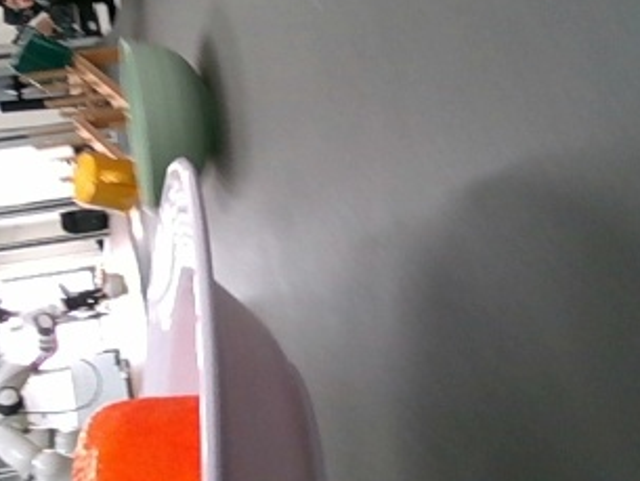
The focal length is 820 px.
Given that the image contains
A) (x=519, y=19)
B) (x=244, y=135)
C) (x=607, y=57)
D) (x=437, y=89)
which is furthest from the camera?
(x=244, y=135)

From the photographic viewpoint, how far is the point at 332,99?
336mm

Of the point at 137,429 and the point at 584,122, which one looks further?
the point at 137,429

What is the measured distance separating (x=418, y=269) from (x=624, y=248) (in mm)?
110

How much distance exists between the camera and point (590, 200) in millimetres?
179

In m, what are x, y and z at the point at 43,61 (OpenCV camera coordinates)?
(-0.402, -0.258, 1.159)

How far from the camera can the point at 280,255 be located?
1.545 ft

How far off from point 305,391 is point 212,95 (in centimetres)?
44.0

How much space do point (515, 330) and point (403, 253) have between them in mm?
74

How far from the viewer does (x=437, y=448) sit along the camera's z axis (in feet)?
0.925

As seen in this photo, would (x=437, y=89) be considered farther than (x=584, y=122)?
Yes

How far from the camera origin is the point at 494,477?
243mm

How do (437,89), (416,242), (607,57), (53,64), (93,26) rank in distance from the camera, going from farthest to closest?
(93,26) → (53,64) → (416,242) → (437,89) → (607,57)

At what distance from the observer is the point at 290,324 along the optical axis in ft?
1.551

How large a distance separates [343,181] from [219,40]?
0.252 meters

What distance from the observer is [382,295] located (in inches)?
12.37

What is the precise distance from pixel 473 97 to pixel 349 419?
0.658ft

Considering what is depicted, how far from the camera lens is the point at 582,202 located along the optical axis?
0.597 feet

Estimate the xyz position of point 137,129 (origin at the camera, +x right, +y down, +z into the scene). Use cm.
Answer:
(-14.8, -9.0, 65.3)

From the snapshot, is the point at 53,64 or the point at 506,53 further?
the point at 53,64

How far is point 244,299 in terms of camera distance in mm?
599

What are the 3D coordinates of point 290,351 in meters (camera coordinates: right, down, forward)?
(-0.018, 0.066, 0.482)

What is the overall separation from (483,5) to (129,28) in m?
1.048
